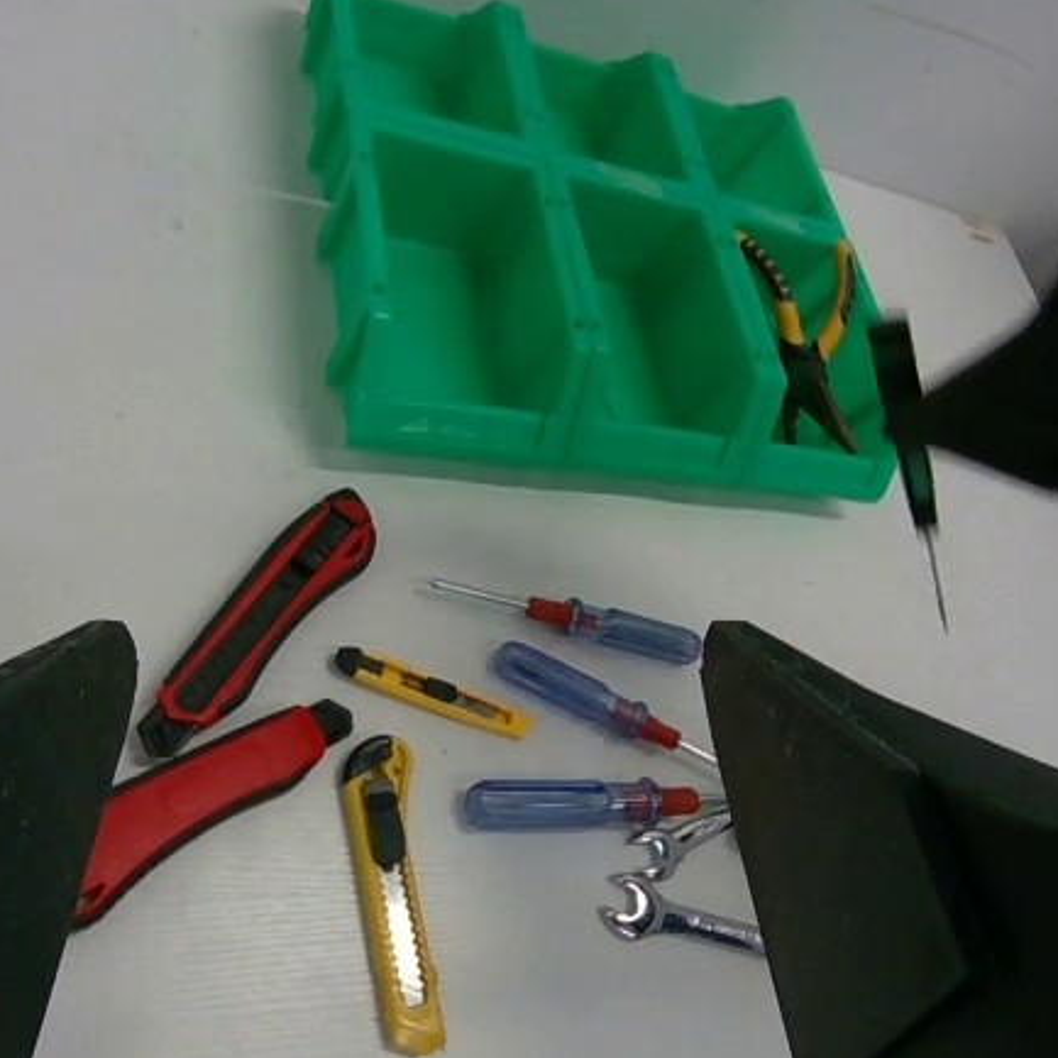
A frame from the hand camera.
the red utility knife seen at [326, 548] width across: 1.1 inches
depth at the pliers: 23.8 inches
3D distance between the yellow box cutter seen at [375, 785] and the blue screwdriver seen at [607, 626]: 6.1 inches
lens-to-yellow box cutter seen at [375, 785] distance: 16.0 inches
